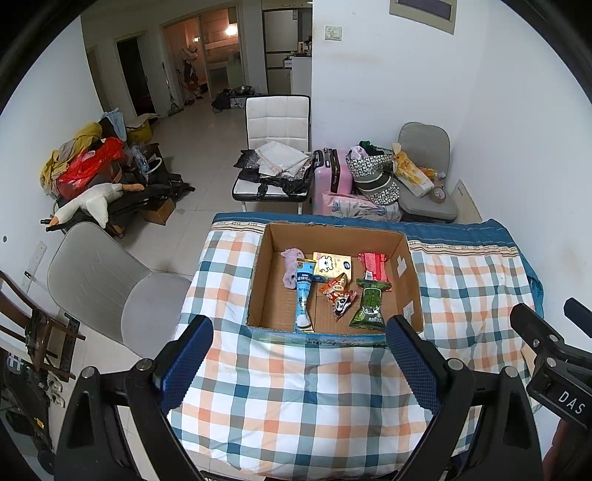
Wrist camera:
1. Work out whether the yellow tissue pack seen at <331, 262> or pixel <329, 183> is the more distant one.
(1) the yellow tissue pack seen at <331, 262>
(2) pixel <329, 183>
2
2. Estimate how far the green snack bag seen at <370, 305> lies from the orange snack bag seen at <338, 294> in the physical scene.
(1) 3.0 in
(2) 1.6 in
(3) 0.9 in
1
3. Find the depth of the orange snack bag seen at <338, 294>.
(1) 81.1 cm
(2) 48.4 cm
2
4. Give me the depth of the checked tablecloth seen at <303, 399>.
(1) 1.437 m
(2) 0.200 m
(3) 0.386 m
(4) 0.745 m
3
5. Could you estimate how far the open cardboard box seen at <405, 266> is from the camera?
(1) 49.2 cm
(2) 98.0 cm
1
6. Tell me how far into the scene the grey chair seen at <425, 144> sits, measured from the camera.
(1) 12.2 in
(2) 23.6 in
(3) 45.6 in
3
